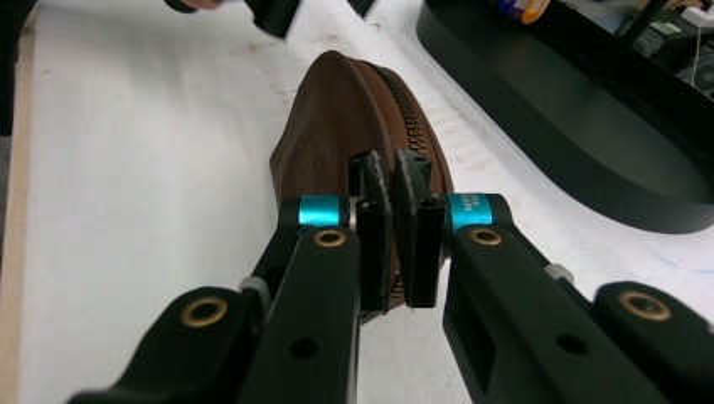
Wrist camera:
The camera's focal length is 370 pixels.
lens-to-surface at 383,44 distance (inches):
12.3
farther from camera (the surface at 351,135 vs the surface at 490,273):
surface at 351,135
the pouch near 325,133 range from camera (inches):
5.5
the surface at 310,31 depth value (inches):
12.2
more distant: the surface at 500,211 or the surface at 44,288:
surface at 44,288
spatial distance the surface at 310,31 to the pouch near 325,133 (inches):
8.3
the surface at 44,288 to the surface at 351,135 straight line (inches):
5.6
